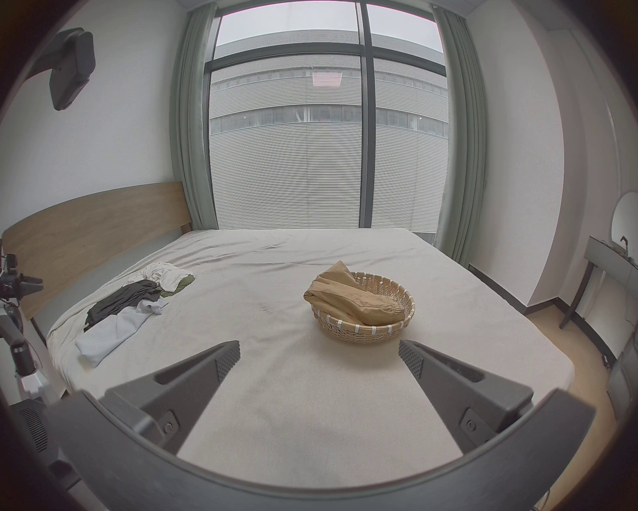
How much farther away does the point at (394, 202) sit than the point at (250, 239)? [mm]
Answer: Looks like 208 mm.
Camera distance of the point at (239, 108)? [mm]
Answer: Estimated at 1140 mm.
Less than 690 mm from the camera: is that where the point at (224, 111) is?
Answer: nope
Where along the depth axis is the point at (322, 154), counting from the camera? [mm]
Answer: Close to 1307 mm.
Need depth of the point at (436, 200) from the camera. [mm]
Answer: That's 1306 mm.
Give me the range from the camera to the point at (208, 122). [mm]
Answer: Around 1168 mm.
